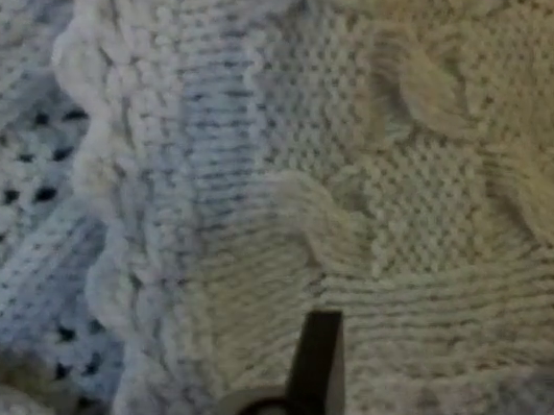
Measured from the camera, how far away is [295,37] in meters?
0.187

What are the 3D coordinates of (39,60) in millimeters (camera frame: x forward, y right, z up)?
(196, -55, 34)

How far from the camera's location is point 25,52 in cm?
19.5

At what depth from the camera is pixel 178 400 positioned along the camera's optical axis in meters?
0.190

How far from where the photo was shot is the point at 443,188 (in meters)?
0.189

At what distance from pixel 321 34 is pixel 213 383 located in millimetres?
89

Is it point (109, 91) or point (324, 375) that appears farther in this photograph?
point (109, 91)

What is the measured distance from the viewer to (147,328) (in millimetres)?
189

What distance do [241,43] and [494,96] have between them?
6.4 centimetres

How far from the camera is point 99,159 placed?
186 millimetres

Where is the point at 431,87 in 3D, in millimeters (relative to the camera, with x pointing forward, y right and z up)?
(191, 39, 30)

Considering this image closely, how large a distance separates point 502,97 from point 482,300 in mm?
53

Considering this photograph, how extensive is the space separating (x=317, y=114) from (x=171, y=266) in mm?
51

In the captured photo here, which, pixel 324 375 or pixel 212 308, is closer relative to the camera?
pixel 324 375

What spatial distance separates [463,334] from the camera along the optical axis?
0.185m

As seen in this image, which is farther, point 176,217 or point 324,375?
point 176,217

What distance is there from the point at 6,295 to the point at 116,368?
1.20 inches

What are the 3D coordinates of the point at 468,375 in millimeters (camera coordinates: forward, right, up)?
(185, 48, -42)

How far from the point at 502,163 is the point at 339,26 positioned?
0.053m

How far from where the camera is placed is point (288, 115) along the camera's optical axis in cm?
18.8

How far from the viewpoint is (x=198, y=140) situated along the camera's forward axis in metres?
0.189
